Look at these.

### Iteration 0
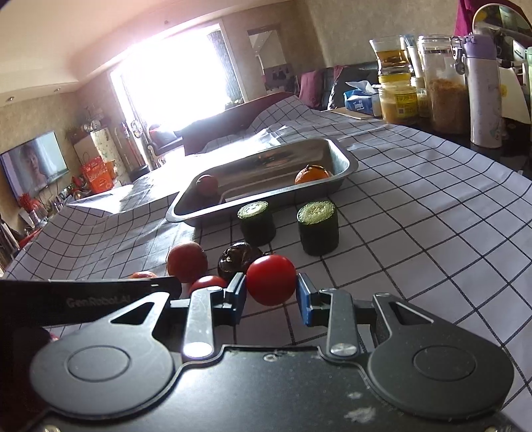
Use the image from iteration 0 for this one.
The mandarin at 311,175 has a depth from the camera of 28 cm.

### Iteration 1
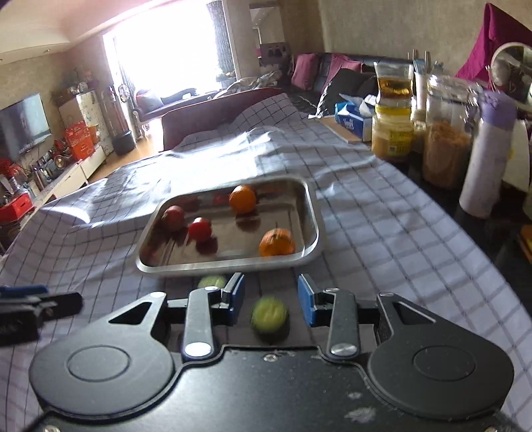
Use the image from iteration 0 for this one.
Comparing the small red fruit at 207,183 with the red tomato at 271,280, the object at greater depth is the small red fruit.
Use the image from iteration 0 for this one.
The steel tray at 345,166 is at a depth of 28 cm.
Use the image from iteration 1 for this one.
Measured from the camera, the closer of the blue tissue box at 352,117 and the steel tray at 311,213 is the steel tray.
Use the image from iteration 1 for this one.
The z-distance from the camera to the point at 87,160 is 266 cm.
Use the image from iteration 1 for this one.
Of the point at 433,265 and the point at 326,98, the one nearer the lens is the point at 433,265.
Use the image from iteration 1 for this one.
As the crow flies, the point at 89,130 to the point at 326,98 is 354 cm.
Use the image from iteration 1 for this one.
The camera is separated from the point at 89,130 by 273 cm.
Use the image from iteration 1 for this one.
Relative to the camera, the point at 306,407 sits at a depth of 4 cm.
